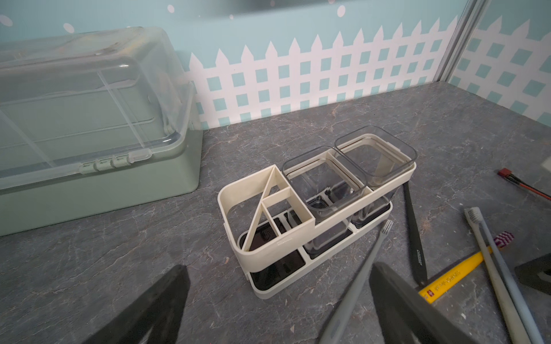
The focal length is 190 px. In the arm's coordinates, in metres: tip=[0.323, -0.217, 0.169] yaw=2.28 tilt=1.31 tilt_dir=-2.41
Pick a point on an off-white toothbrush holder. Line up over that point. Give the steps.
Off-white toothbrush holder: pixel (277, 252)
Where the gripper would land: (288, 338)
Offset right in the image ≈ -0.005 m
Offset up in the image ≈ 0.040 m
Image right, in the arm's axes = (cos(yaw), sin(yaw)) = (cos(2.28), sin(2.28)) = (-0.651, 0.759)
Image up, in the arm's axes = (-sin(yaw), cos(yaw)) = (-0.759, -0.651)
Move = offset right * image right + offset up * image up = -0.005 * (-0.651, 0.759) + 0.040 * (-0.759, -0.651) = (-0.027, -0.030) m
Target = tip + move = (0.323, -0.217) + (-0.027, -0.030) = (0.296, -0.247) m
Distance to move = sqrt((-0.027)^2 + (-0.030)^2) = 0.040 m
Lined up before the move (within 0.02 m)? 0.040 >= 0.02, so no
